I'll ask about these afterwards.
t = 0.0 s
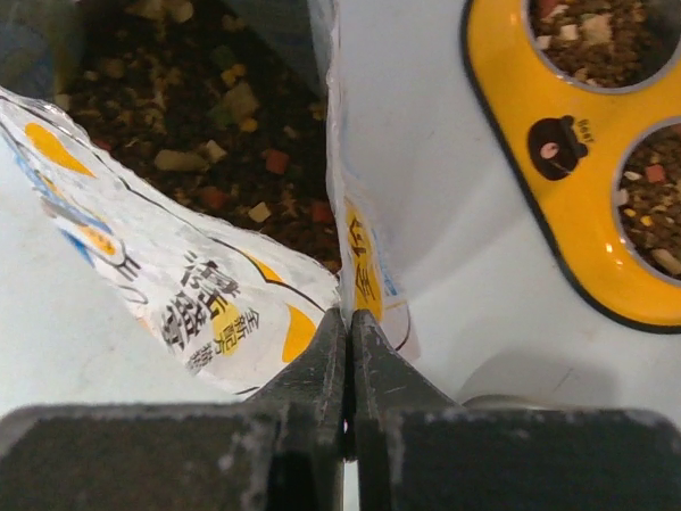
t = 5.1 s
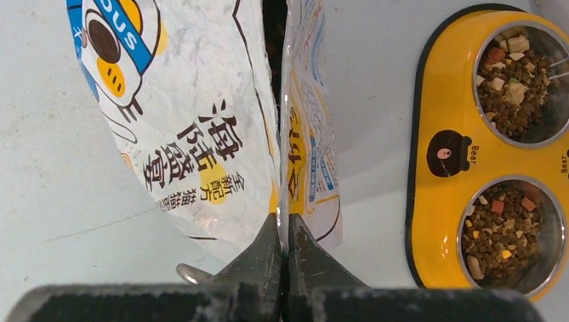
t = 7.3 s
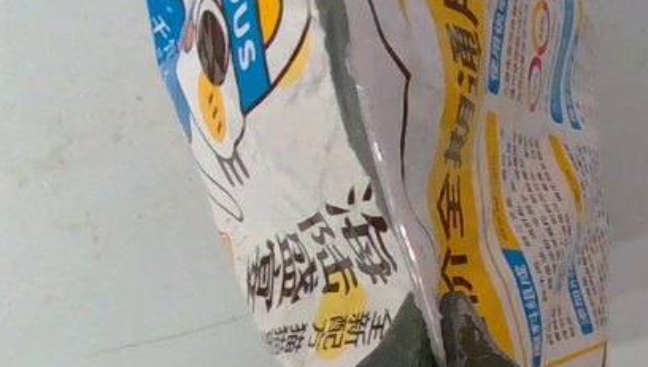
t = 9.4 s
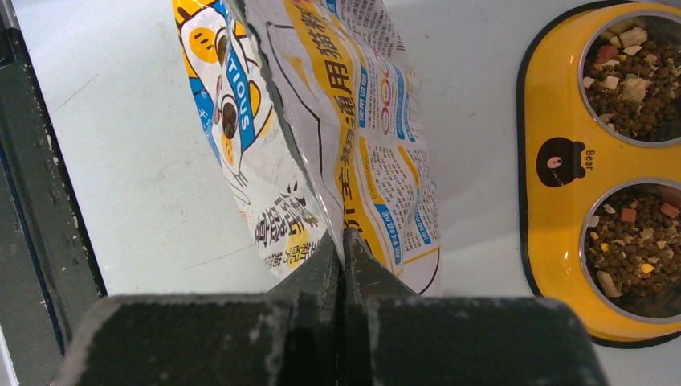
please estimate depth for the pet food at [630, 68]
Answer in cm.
35.5 cm.
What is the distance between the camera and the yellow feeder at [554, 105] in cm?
35.7 cm.
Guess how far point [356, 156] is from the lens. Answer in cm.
17.9 cm.
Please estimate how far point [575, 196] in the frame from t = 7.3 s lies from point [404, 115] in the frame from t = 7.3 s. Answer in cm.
12.7 cm.
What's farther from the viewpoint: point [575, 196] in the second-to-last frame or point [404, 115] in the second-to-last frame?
Point [575, 196] in the second-to-last frame.
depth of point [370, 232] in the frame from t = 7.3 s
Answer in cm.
16.1 cm.
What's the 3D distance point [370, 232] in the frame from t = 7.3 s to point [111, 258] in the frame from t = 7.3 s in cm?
28.1 cm.
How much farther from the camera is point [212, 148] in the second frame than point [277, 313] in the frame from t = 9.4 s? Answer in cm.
13.3 cm.
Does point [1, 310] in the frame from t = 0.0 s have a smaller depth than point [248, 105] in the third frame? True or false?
False.
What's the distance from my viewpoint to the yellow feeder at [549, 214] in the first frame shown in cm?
41.4 cm.
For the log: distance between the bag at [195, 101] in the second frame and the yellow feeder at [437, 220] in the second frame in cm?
32.4 cm.
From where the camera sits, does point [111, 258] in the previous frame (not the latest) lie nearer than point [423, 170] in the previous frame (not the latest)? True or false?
False.
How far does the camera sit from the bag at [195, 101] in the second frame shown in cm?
16.1 cm.
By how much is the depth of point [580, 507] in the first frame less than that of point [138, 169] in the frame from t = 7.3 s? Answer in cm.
38.2 cm.
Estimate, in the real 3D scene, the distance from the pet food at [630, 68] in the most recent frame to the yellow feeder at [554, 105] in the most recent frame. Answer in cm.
8.7 cm.
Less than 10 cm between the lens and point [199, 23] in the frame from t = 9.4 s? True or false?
False.
